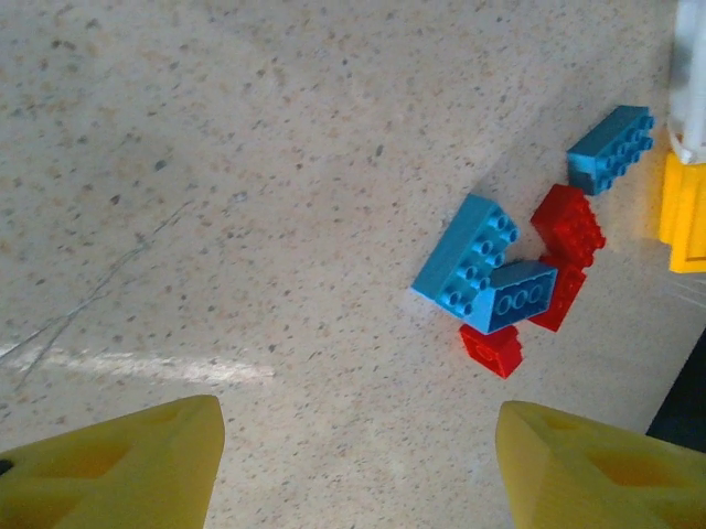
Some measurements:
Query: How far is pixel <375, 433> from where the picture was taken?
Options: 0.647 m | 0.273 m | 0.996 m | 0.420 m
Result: 0.273 m
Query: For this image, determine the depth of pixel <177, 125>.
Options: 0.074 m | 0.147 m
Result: 0.147 m
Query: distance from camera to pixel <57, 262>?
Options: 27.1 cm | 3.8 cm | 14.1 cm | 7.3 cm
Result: 14.1 cm
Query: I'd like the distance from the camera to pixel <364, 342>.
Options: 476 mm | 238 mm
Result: 238 mm
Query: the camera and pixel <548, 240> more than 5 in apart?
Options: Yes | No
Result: Yes
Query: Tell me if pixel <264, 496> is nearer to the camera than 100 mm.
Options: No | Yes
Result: No
